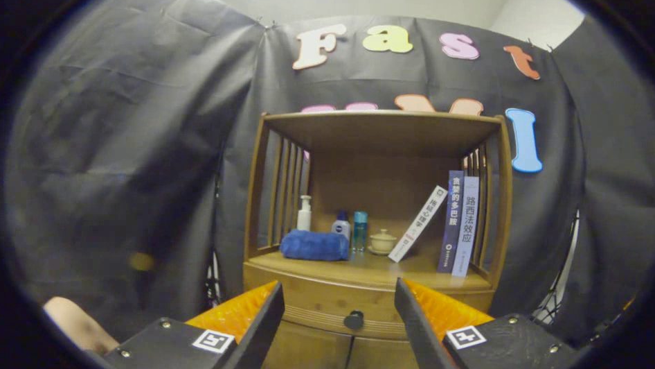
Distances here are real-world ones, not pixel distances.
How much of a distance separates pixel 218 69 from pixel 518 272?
1.569 meters

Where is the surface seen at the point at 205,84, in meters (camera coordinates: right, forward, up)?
(-0.499, 0.743, 0.470)

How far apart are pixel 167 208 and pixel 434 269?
837mm

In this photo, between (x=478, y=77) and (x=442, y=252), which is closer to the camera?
(x=442, y=252)

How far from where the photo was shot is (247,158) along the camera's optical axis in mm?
867

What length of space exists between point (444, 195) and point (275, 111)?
0.787 meters

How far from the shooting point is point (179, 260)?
2.178 ft

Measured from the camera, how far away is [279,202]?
649mm

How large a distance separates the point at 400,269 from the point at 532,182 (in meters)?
0.679

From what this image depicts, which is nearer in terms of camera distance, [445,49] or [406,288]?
[406,288]

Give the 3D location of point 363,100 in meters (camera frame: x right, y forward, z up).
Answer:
(0.145, 0.875, 0.402)

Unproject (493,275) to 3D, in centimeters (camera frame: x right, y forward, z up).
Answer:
(32.7, 32.6, -20.4)

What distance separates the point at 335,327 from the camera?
388 millimetres

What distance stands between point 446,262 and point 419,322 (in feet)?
1.428

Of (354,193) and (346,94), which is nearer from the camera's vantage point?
(354,193)

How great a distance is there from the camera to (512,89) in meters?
0.693

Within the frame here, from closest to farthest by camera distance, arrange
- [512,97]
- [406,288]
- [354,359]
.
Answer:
[406,288] → [354,359] → [512,97]

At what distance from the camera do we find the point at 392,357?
33.3cm

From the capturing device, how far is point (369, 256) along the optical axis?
23.73 inches

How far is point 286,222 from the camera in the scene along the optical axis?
0.678 m

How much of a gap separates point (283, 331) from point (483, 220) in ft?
1.867

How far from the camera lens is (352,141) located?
2.163ft

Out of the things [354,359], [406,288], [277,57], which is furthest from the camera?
[277,57]
